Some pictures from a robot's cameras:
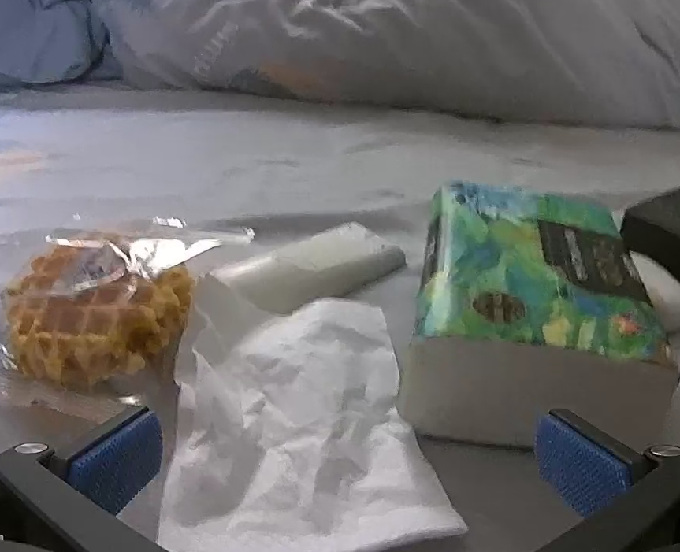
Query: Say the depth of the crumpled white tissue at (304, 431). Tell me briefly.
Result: Roughly 21.6 cm from the viewpoint.
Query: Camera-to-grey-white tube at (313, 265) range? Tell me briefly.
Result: About 29.7 cm.
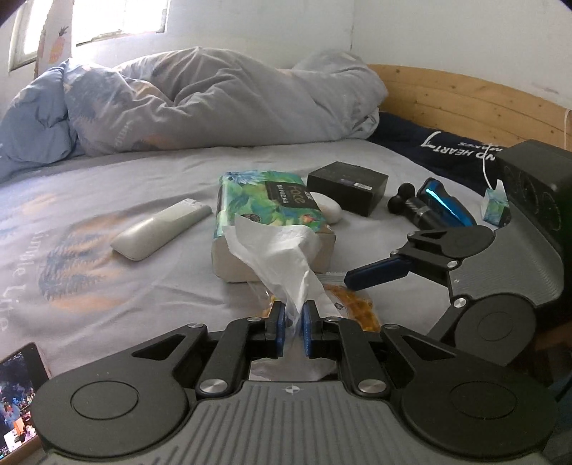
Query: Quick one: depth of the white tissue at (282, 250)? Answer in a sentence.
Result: The white tissue at (282, 250) sits about 16.3 cm away.
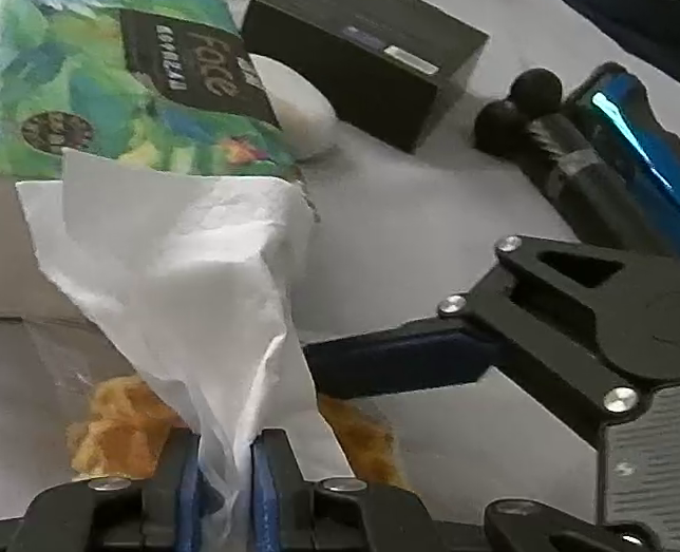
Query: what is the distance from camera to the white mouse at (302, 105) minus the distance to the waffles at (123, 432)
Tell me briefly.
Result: by 15.1 cm
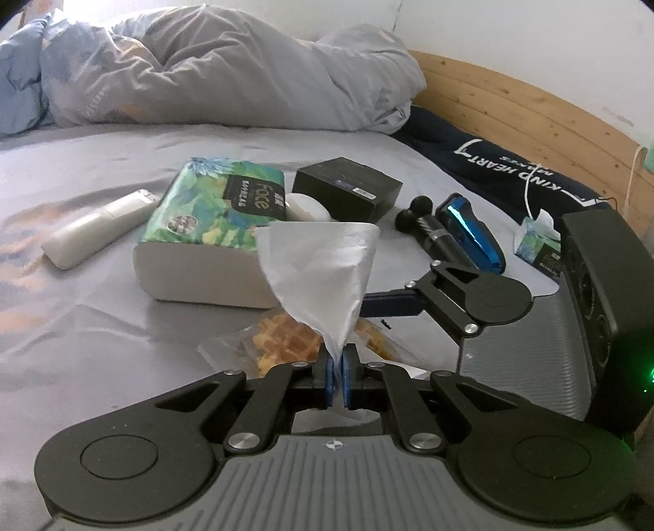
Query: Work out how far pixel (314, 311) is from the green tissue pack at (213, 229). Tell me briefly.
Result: Around 8.5 cm.
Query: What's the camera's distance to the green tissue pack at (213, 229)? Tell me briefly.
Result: Roughly 17.3 cm.
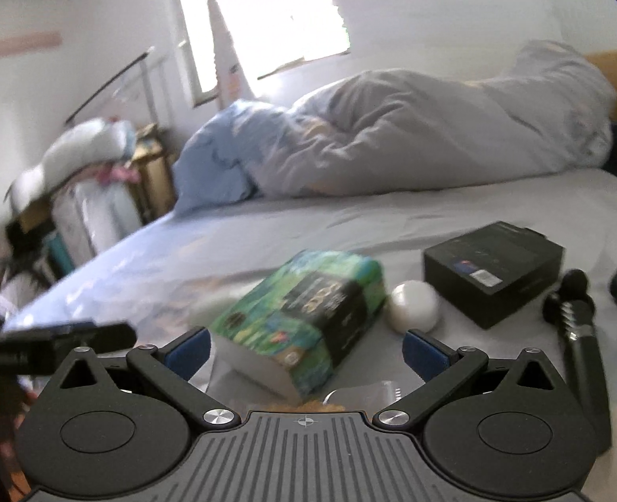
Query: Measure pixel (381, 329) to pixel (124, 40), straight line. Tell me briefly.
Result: 219.2 cm
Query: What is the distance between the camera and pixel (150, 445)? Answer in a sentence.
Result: It's about 4.1 cm away.
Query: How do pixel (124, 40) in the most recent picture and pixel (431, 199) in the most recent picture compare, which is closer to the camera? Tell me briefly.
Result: Closer: pixel (431, 199) in the most recent picture
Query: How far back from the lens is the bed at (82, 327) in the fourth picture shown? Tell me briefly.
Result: Estimated at 14.3 cm.
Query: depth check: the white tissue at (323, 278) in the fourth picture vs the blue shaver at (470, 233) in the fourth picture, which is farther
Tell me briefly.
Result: The blue shaver, I'd say.
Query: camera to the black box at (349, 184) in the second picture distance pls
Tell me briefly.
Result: Estimated at 36.5 cm.
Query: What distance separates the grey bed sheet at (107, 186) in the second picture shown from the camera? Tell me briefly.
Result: 37.6 cm, roughly.
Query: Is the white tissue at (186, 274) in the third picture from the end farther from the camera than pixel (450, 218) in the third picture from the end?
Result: no
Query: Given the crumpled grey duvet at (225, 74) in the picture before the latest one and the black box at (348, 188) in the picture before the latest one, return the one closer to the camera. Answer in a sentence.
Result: That would be the black box.
